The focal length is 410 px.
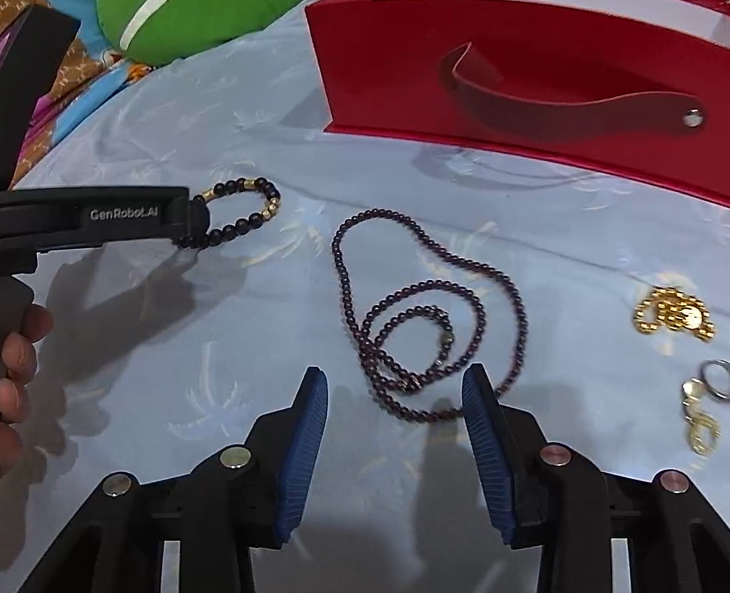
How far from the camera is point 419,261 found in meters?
0.182

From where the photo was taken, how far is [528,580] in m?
0.096

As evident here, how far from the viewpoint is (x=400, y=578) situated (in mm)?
106

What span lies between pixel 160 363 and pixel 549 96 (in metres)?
0.237

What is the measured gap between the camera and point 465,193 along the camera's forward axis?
204mm

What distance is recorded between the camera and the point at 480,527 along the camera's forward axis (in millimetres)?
111

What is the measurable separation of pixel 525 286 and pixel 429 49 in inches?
5.46

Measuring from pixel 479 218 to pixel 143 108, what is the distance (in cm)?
43.9

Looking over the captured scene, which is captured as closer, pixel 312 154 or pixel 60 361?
pixel 60 361

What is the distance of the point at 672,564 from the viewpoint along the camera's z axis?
0.139 ft

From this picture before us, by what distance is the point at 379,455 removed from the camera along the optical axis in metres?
0.133

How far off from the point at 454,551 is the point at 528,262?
122mm

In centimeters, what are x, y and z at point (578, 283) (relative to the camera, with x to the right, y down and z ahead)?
(9.0, -0.5, 15.7)

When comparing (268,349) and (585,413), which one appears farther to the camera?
(268,349)

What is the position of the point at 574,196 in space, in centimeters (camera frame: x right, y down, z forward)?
(10.9, -5.2, 18.9)

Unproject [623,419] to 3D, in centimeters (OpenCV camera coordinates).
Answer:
(9.0, 4.5, 11.9)

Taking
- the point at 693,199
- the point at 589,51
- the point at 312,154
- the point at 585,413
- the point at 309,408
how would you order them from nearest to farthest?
the point at 309,408 → the point at 585,413 → the point at 589,51 → the point at 693,199 → the point at 312,154

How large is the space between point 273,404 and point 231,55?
50.5cm

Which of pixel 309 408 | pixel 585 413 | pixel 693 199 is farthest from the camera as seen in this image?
pixel 693 199

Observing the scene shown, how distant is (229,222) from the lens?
22.6cm

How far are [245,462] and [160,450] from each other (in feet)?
0.318

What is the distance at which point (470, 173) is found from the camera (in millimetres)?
214

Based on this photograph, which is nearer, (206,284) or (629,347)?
(629,347)
